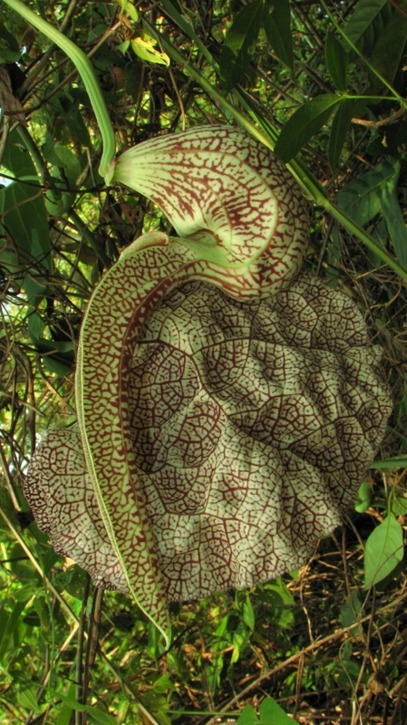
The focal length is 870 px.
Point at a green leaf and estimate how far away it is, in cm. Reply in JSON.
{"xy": [382, 551], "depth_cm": 36.9}
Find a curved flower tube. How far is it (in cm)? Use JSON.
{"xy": [218, 394], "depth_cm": 28.8}
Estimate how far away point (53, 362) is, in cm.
37.9
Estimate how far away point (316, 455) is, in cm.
30.3
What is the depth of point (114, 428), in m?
0.275
